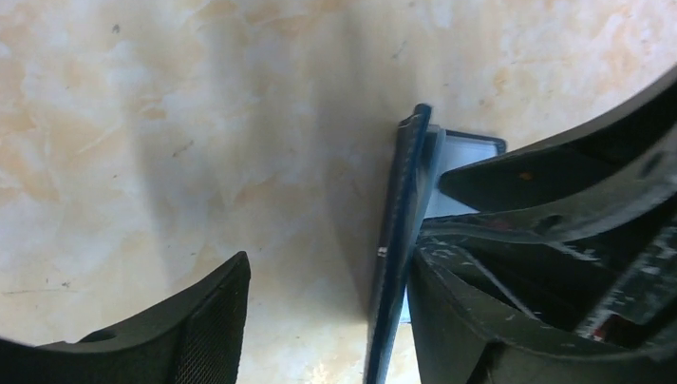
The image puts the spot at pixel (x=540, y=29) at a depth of 25 centimetres.
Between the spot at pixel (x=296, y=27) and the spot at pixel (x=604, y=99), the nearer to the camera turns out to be the spot at pixel (x=296, y=27).
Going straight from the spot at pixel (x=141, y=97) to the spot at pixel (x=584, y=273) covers 16 centimetres.
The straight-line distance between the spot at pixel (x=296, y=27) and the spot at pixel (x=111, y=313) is 13 centimetres.
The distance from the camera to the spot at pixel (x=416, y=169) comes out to 16 centimetres.
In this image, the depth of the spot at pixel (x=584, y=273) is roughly 13 centimetres.
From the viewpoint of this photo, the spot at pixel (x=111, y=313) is 15 centimetres away.
